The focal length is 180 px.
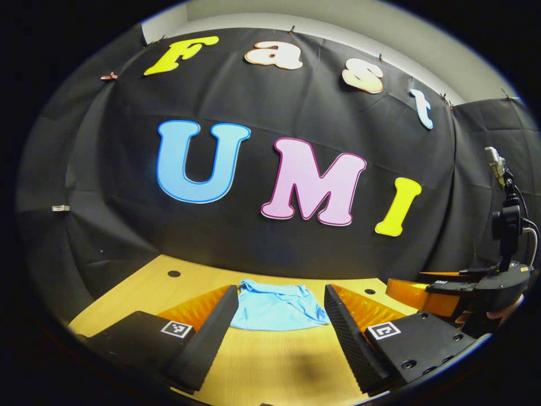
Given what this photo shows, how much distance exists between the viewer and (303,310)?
0.484m

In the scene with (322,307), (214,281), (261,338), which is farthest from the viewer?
(214,281)

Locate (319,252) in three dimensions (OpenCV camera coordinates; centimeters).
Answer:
(19.2, 21.9, 66.3)

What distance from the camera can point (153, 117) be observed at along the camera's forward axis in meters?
0.499

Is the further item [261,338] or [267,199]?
[267,199]

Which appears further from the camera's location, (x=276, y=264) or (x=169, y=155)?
(x=276, y=264)

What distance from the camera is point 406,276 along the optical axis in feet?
2.297

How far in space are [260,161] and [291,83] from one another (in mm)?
362

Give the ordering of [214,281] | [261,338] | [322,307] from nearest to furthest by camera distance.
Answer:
[261,338] < [322,307] < [214,281]

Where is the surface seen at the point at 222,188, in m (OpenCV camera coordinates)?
(-0.157, -0.056, 0.577)

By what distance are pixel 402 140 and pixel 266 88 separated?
1.958ft

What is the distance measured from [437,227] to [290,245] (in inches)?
31.74

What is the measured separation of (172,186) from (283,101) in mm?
508

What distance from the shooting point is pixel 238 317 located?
0.424 metres

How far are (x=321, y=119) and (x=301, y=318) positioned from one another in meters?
0.750

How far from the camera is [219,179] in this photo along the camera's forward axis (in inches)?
22.41

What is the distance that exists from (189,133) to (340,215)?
24.69 inches

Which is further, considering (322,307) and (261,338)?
(322,307)

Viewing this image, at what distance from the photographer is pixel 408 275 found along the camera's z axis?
69.8 cm

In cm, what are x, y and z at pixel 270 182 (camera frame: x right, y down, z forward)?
(-0.1, -7.7, 58.8)

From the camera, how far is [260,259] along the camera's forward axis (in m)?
0.672

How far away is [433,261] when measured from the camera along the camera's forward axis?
62.9 cm

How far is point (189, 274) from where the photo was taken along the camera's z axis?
1.973 feet
